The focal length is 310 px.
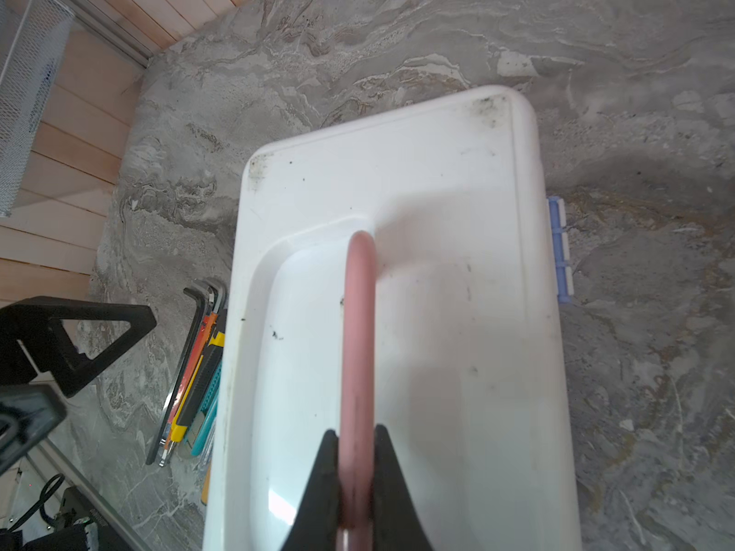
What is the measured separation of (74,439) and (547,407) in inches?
26.28

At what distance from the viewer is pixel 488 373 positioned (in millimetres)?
100

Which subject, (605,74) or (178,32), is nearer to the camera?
(605,74)

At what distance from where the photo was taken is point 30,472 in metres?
0.509

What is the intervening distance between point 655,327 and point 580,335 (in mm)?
35

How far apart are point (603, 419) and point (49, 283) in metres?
0.835

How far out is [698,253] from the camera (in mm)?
187

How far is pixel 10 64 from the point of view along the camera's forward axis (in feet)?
1.334

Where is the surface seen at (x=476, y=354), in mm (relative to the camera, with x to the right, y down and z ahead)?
(35, 24, 103)

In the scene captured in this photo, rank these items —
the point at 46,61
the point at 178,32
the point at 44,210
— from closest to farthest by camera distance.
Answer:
1. the point at 46,61
2. the point at 44,210
3. the point at 178,32

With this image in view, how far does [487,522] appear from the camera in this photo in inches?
3.70

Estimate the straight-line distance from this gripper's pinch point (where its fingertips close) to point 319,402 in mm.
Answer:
30

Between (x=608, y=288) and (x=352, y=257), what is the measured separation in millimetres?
194

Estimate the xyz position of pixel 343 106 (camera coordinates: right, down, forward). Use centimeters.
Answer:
(-2.8, -17.2, 33.0)

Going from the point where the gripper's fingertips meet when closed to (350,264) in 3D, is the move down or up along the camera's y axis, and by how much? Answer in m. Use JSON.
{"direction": "up", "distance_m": 0.052}

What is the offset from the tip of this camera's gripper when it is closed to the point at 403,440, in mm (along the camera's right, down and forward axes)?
(20, 3, 11)

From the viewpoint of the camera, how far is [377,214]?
12.8 centimetres

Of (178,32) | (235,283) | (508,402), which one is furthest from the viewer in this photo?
(178,32)

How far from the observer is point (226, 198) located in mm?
394

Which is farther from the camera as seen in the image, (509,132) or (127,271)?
(127,271)

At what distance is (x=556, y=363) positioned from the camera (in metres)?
0.096

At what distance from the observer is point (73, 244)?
578mm

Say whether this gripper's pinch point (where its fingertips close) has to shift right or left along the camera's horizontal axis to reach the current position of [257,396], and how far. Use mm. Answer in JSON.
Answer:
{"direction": "left", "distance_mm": 41}

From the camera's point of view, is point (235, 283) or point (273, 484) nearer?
point (273, 484)

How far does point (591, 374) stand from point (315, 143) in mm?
203

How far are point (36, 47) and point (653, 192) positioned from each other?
0.776 meters

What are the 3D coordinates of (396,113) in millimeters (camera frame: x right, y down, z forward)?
(12, -66, 134)
